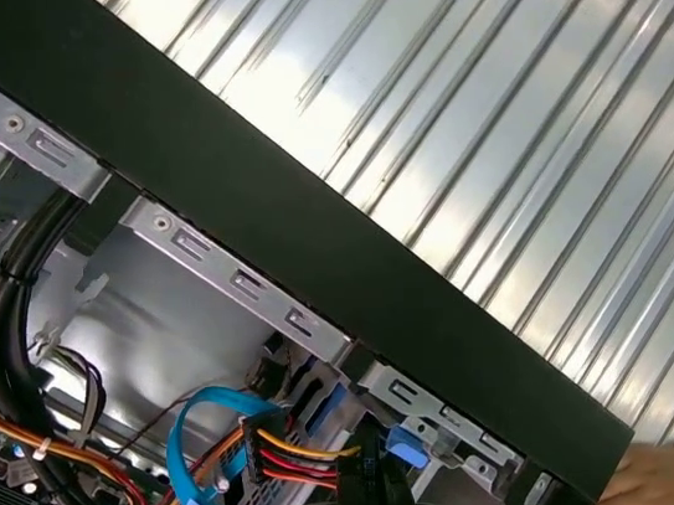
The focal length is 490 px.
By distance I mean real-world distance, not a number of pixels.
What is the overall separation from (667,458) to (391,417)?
0.358m

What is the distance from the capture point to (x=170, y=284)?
0.316 meters

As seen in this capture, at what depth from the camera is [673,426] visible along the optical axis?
0.444 meters

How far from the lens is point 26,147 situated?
141 mm

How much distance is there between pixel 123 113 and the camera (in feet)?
0.473

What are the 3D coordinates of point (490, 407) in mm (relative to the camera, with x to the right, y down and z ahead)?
(59, 59, 184)

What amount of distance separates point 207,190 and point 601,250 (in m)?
0.372

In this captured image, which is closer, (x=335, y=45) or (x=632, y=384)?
(x=335, y=45)

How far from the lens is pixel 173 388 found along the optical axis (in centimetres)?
32.1

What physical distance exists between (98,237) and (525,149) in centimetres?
33.4

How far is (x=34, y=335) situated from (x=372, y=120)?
247 millimetres

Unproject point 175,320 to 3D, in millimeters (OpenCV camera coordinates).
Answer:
(-104, 44, 318)

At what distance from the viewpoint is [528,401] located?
18.8cm

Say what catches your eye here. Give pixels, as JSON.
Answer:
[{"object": "light blue data cable", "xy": [178, 453]}]

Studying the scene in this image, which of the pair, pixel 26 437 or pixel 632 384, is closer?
pixel 26 437

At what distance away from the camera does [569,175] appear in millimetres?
400

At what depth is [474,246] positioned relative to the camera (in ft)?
1.247

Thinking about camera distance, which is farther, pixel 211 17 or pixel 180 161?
pixel 211 17
